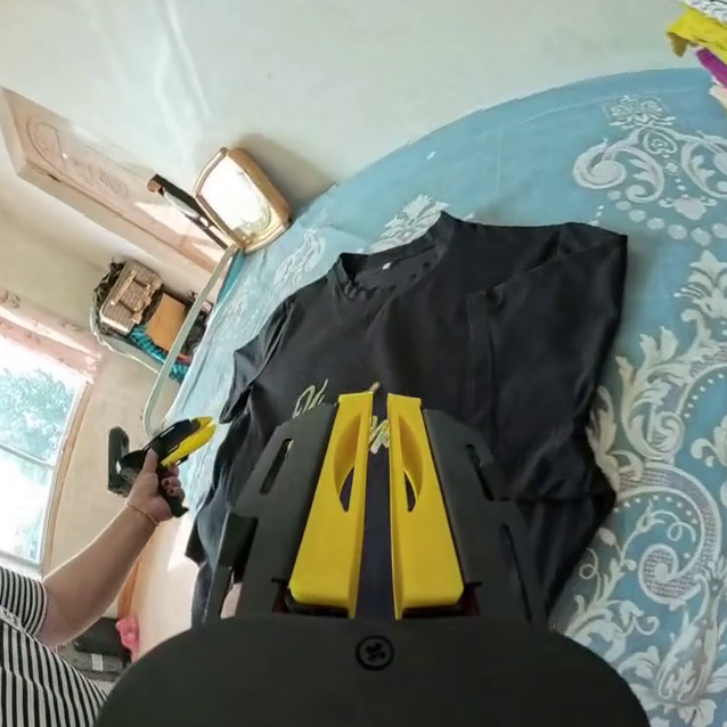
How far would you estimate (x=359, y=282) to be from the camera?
1.688 ft

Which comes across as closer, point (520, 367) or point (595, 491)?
point (595, 491)

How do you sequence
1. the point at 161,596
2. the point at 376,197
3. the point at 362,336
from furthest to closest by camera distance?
the point at 161,596, the point at 376,197, the point at 362,336

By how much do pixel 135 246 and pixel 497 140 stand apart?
93.98 inches

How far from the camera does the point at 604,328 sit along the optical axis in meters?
0.207

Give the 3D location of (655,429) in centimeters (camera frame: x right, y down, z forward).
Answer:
(19.4, 3.6, 15.6)

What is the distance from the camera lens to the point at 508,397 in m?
0.244

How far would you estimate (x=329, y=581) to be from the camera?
0.056 m

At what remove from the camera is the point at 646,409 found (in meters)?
0.166

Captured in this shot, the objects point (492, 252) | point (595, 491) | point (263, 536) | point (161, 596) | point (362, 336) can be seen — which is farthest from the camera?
point (161, 596)

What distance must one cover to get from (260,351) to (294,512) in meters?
0.642

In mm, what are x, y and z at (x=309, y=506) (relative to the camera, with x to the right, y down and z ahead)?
(-13, 34, 72)

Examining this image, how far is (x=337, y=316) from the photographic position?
511 millimetres

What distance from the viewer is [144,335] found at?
2.306 meters

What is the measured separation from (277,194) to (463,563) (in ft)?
3.808

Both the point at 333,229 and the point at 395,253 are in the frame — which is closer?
the point at 395,253

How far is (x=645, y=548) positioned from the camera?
0.412 feet

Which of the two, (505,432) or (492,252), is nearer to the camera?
(505,432)

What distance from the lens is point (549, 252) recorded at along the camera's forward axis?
11.00 inches

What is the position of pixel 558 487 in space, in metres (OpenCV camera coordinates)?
(0.131, 0.079, 0.178)

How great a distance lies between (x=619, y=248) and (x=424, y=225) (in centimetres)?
30.0

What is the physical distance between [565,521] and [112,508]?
412.7 cm

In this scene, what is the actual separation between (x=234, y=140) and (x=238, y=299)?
54.3 centimetres
